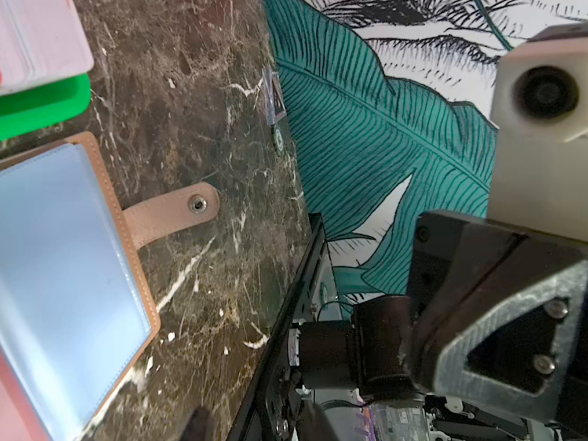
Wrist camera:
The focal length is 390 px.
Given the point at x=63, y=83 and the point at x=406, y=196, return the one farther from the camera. the point at x=406, y=196
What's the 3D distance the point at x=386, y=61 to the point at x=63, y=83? 53.1 centimeters
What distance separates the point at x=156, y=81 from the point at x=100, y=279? 13.3 centimeters
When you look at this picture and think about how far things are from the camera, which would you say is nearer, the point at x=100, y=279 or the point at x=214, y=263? the point at x=100, y=279
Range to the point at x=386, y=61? 57.5 centimeters
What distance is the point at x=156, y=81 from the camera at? 24.1 centimeters
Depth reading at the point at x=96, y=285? 16.0 centimeters
